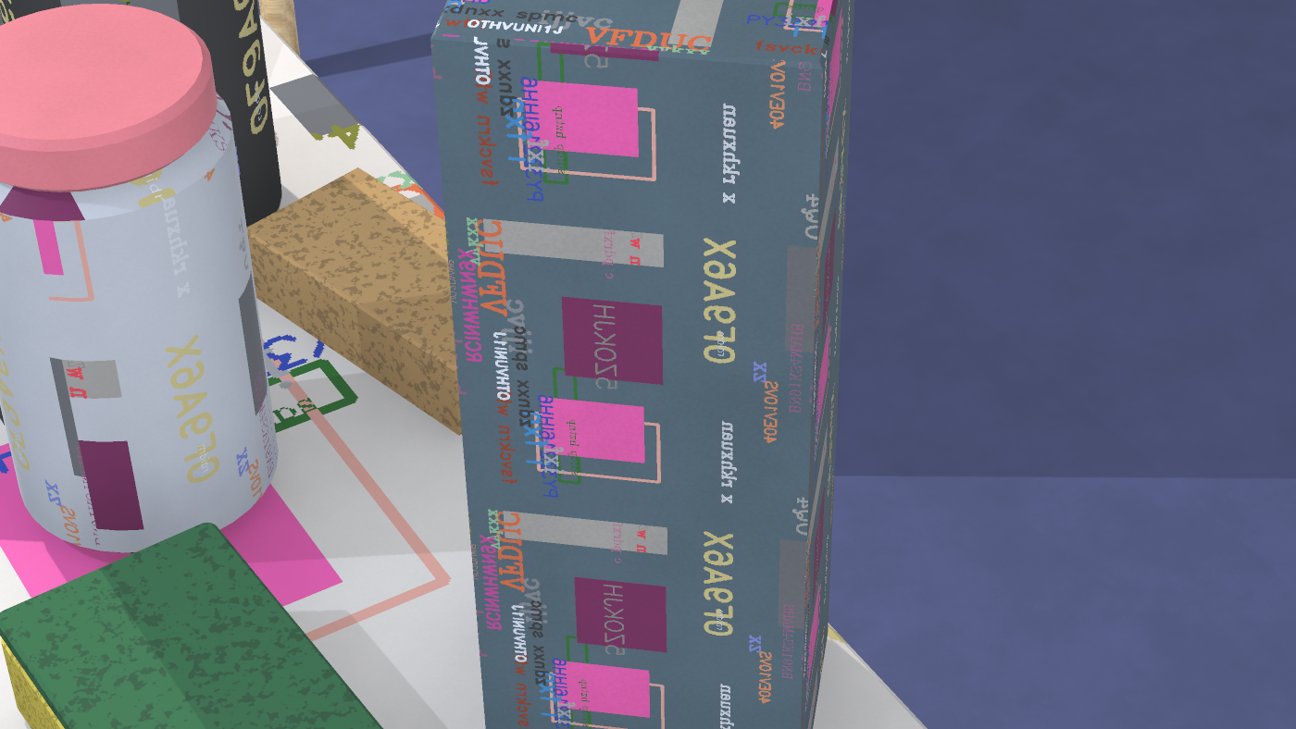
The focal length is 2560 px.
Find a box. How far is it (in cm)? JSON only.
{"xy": [367, 285], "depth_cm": 73.0}
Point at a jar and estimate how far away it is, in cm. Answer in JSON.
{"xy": [125, 282], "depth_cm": 61.9}
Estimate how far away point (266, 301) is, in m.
0.76
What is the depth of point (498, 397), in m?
0.53
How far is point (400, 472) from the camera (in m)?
0.70
